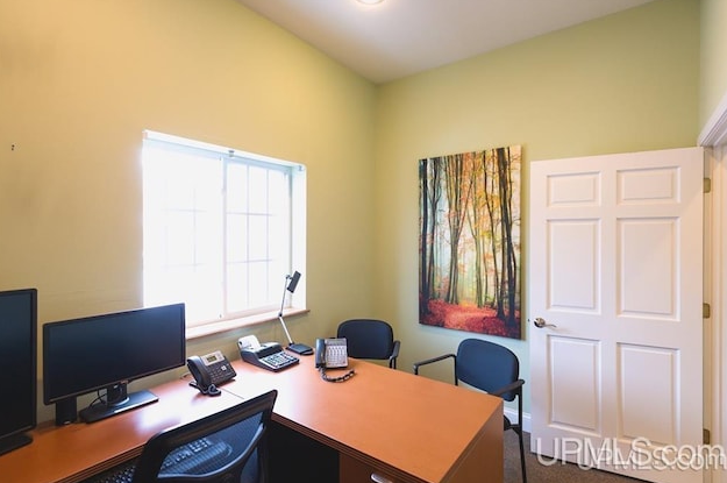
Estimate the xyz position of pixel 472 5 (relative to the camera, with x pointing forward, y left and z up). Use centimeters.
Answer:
(228, -71, 154)

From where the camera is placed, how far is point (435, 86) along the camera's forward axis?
313 cm

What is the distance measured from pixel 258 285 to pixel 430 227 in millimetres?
1534

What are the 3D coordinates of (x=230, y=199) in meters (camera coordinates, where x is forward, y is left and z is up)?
(2.45, 0.92, 0.29)

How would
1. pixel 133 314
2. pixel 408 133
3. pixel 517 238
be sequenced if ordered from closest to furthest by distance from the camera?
pixel 133 314 → pixel 517 238 → pixel 408 133

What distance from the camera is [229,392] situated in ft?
5.83

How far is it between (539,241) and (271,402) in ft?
6.81

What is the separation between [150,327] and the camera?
170cm

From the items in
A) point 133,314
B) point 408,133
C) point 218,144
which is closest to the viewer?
point 133,314

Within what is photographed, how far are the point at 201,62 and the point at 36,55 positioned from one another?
77cm

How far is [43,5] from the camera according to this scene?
152cm

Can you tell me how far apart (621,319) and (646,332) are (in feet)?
0.45

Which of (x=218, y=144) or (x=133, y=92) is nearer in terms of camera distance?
(x=133, y=92)

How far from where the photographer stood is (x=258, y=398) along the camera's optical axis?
1.18 m

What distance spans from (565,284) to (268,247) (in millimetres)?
2167

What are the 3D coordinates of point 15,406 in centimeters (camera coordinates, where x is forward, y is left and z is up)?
(128, 126, -60)

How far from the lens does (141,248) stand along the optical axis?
1.84m

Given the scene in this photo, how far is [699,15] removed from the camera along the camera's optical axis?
6.95ft

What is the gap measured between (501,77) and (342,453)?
2830 mm

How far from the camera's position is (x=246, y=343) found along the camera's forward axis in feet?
7.30

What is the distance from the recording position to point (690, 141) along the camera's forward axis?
85.5 inches

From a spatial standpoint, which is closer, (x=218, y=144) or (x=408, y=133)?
(x=218, y=144)
